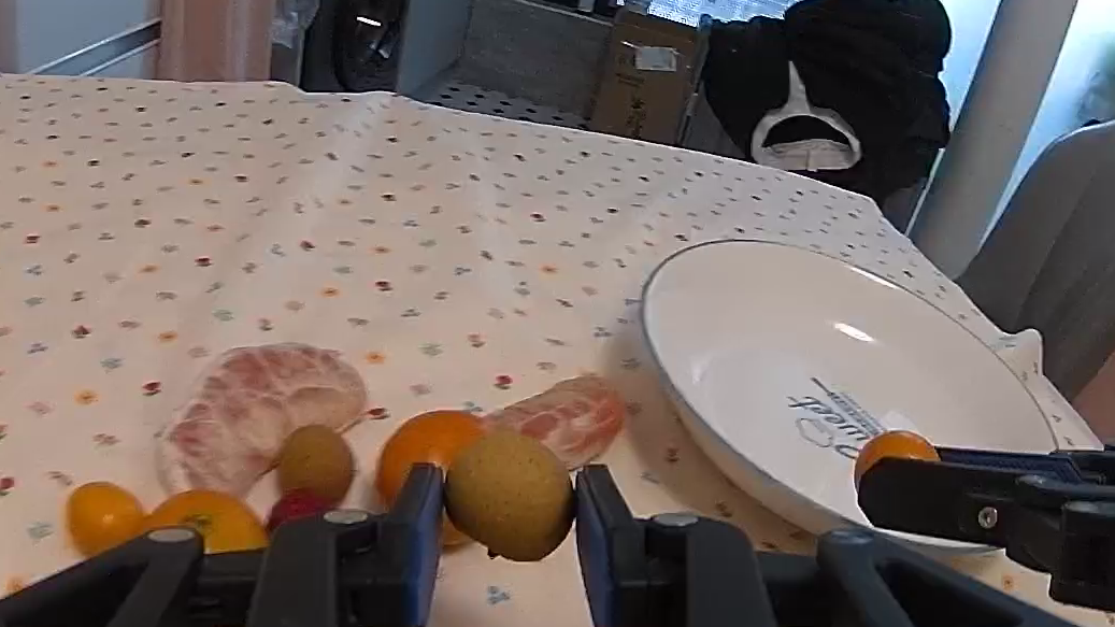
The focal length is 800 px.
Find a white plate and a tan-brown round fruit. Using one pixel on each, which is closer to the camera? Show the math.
White plate: pixel (787, 354), depth ≈ 37.3 cm
Tan-brown round fruit: pixel (506, 489), depth ≈ 14.1 cm
Depths: 14.1 < 37.3
Closer to the camera: tan-brown round fruit
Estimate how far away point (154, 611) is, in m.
0.07
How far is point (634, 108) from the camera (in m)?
2.51
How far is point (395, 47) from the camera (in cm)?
214.1
